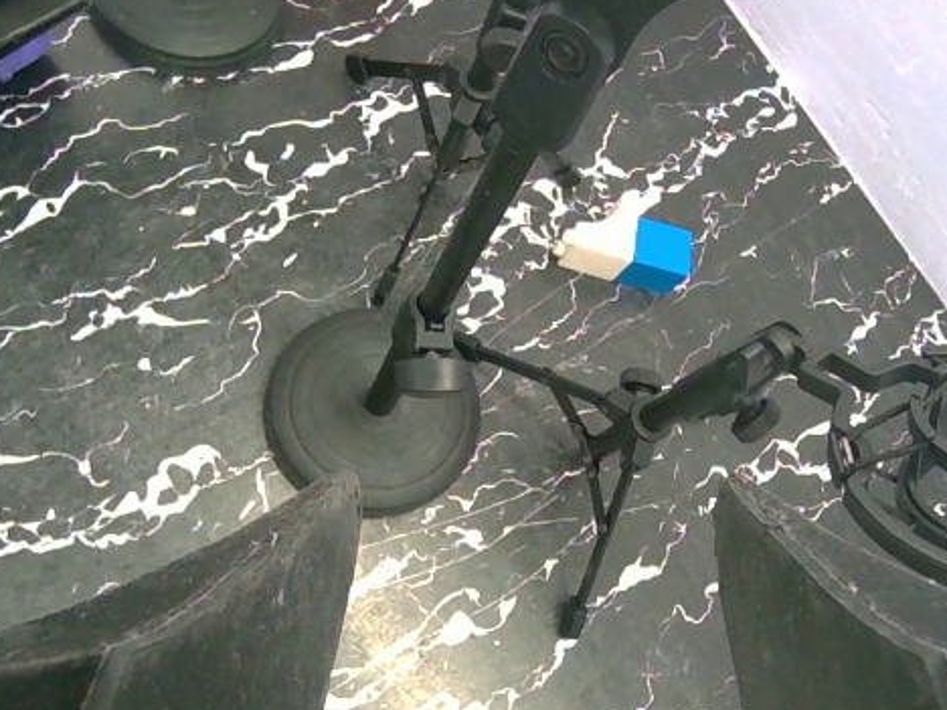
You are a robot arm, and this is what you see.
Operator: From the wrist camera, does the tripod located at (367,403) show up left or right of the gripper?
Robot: Left
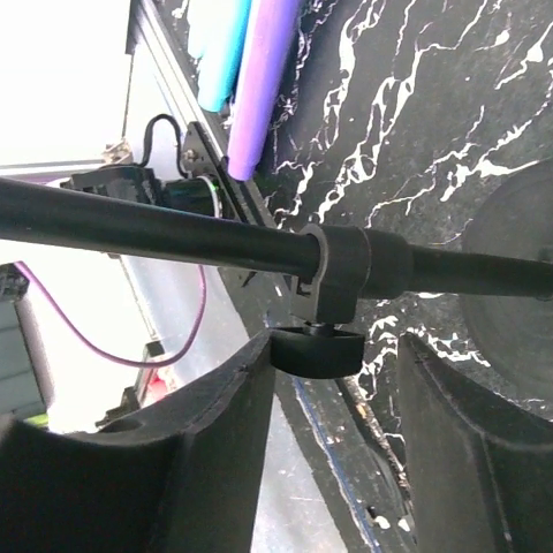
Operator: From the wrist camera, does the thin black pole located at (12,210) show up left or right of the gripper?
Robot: Left
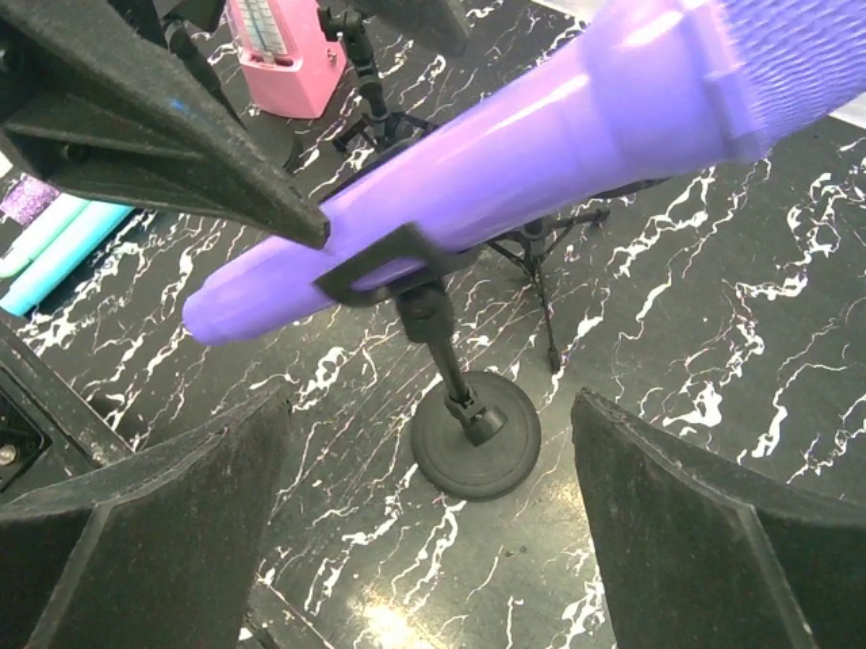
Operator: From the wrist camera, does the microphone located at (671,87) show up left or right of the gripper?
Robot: Right
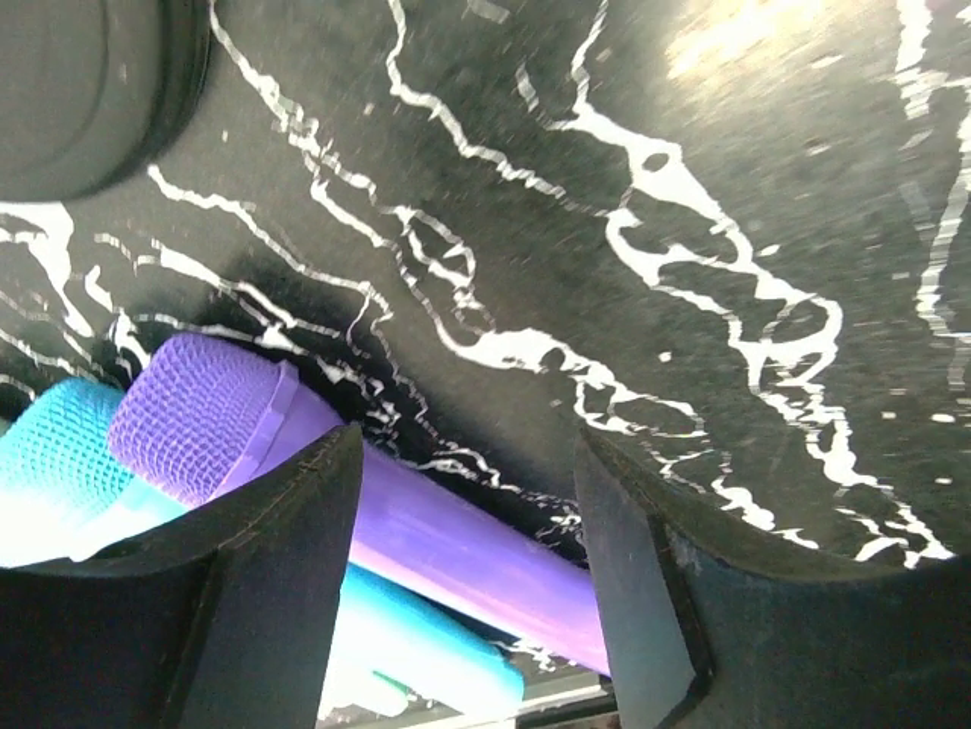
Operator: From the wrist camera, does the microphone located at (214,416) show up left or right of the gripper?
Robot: Left
